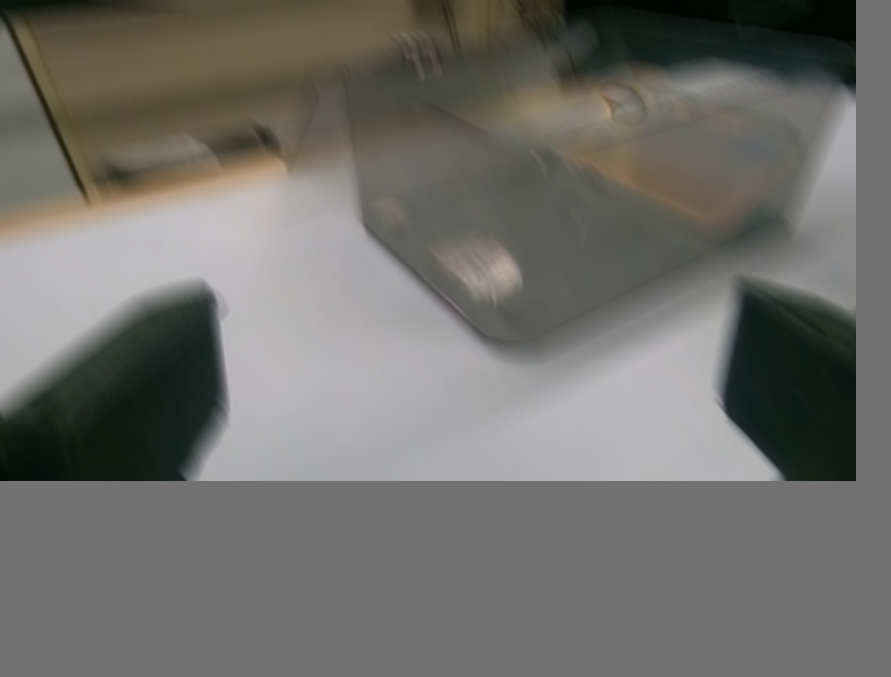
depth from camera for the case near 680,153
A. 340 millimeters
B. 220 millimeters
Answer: B
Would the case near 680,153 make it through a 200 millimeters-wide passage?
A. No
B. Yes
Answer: A
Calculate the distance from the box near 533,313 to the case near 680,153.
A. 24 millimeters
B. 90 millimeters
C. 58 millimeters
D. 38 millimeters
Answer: B
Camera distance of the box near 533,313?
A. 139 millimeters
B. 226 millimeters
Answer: B
